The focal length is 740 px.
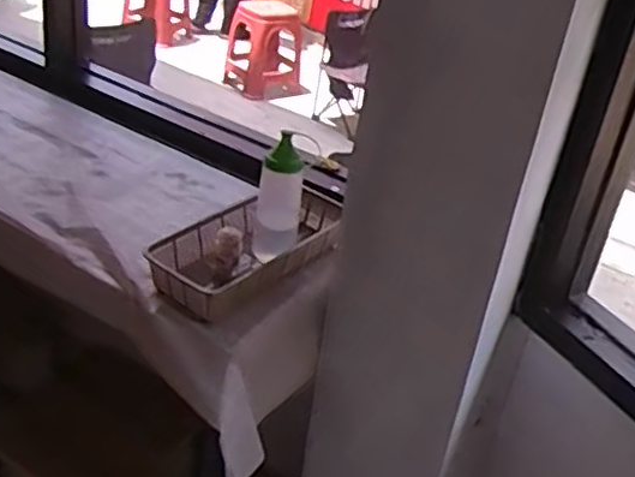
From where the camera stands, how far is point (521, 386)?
1.498 meters

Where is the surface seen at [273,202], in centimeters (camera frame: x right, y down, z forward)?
(-7.1, -5.8, 116.7)

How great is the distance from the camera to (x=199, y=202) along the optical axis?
131.0 cm

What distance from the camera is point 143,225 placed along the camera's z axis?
1.253 meters

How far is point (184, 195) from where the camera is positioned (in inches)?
53.86

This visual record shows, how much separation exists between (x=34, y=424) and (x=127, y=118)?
0.904m

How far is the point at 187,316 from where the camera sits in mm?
1038

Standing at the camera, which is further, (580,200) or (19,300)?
(19,300)

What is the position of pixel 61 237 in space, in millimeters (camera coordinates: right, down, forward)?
(-411, -2, 1172)

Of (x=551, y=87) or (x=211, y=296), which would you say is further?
(x=211, y=296)

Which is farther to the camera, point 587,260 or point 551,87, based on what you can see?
point 587,260

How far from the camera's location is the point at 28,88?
66.14 inches

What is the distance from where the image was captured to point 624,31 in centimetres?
90.5

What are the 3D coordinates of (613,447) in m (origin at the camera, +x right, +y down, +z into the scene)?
(0.539, 0.378, 1.404)

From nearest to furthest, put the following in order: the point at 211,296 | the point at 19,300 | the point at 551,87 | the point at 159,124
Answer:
the point at 551,87 → the point at 211,296 → the point at 19,300 → the point at 159,124

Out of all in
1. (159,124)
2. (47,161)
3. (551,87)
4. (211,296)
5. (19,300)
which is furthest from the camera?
(159,124)

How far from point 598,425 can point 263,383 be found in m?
0.702

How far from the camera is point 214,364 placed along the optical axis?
1026 mm

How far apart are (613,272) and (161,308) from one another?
6.956 feet

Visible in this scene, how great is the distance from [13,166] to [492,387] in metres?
0.912

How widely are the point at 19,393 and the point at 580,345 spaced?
109.7 cm

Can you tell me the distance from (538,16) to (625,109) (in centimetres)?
23.9

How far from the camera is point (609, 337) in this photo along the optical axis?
111.5cm
